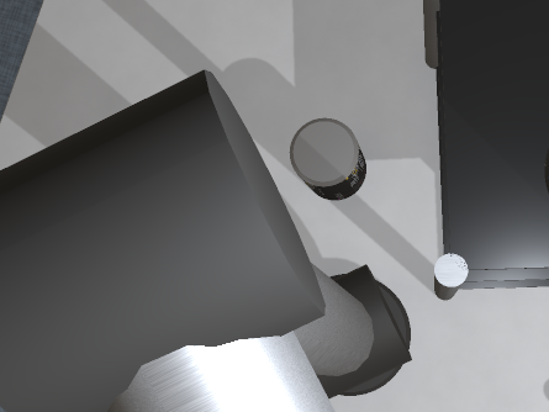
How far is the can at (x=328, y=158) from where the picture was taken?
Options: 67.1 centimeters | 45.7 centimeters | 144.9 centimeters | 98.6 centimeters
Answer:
98.6 centimeters
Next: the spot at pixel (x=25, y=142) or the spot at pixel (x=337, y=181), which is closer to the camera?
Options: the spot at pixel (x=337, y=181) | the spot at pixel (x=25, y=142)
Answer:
the spot at pixel (x=337, y=181)
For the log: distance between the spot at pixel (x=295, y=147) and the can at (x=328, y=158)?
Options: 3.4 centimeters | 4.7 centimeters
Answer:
3.4 centimeters
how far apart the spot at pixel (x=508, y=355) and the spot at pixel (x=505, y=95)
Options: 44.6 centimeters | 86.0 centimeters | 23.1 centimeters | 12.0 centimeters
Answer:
44.6 centimeters
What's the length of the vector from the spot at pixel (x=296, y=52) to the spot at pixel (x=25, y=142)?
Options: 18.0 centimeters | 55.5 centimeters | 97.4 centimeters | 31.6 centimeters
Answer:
31.6 centimeters
